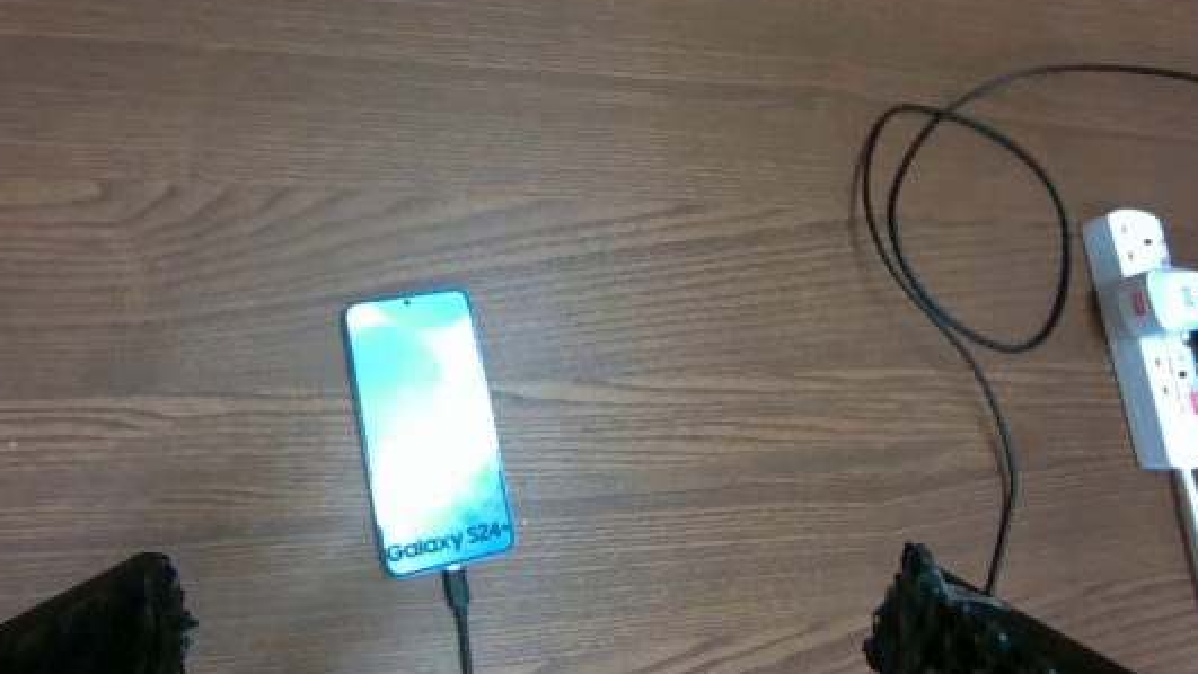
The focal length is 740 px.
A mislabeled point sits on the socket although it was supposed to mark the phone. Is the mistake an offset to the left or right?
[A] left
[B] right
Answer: B
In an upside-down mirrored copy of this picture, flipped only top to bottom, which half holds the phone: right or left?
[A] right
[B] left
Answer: B
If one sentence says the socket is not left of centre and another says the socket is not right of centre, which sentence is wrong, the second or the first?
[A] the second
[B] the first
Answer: A
